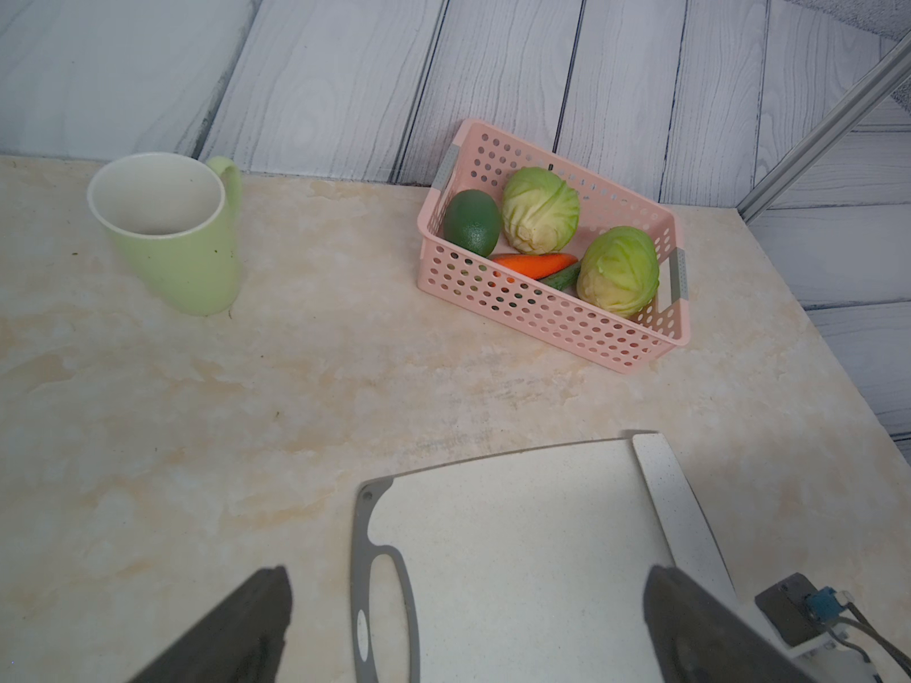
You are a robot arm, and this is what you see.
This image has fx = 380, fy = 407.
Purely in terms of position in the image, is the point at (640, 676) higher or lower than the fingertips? The point at (640, 676) is lower in the image.
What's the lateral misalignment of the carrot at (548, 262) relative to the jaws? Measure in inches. Maybe 4.4 in right.
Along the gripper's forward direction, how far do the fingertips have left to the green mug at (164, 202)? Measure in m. About 0.254 m, forward only.
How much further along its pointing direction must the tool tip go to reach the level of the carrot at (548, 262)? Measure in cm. The carrot at (548, 262): 39.0 cm.
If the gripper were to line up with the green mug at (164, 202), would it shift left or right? Left, that's it.
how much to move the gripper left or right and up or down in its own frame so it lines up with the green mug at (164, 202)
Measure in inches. You'd move 8.9 in left and 2.1 in up.
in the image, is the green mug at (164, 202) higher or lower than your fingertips In the image, the green mug at (164, 202) appears higher than the fingertips.
